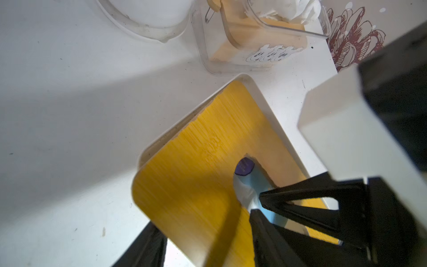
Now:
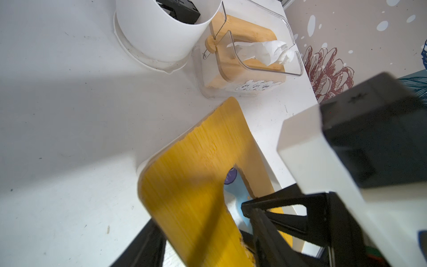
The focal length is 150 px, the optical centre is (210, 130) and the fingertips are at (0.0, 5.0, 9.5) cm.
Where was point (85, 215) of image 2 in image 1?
[74, 218]
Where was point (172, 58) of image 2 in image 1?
[168, 22]
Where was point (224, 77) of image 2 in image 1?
[233, 43]
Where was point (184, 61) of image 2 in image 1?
[182, 28]
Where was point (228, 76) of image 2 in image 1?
[238, 41]
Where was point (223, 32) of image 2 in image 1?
out of view
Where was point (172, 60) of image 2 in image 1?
[168, 25]
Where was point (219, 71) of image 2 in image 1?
[226, 35]
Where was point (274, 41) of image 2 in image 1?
out of view
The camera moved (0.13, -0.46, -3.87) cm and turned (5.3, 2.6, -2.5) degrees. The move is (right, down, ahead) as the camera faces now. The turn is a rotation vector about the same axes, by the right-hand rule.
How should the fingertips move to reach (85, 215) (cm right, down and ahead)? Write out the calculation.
Same point in image 1: (74, 218)
Lens distortion: small
Corrected for the turn = (74, 218) rotated by (-5.3, -2.6, 2.5) degrees = (47, 236)
Shift in x = 47 − 85 = -38 px
Pixels from centre = 47 − 210 = -163 px
Depth = (focal length × move right − pixels from centre × move ahead) / shift = (150 × 0.13 − (-163) × (-3.87)) / (-38) = (19.5 − 630.81) / (-38) = -611.31 / (-38) = 16.1 cm
Right of the camera ≈ -13.5 cm
Down from the camera ≈ 8.6 cm
From the fingertips = (right, down, depth) − fingertips = (-13.5, 8.6, 16.1) − (0.0, 5.0, 9.5) = (-13.5, 3.6, 6.6) cm
Would closing now pinch that exact spot? no
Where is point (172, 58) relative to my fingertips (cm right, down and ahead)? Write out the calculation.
Same point in image 1: (168, 22)
Lens distortion: small
Corrected for the turn = (168, 22) rotated by (-5.3, -2.6, 2.5) degrees = (168, 39)
Shift in y = 39 − 58 = -19 px
Pixels from centre = 39 − 130 = -91 px
Depth = (focal length × move down − pixels from centre × move ahead) / shift = (150 × (-0.46) − (-91) × (-3.87)) / (-19) = (-69 − 352.17) / (-19) = -421.17 / (-19) = 22.2 cm
Right of the camera ≈ -5.6 cm
Down from the camera ≈ -10.0 cm
From the fingertips = (right, down, depth) − fingertips = (-5.6, -10.0, 22.2) − (0.0, 5.0, 9.5) = (-5.6, -15.0, 12.7) cm
Would closing now pinch that exact spot? no
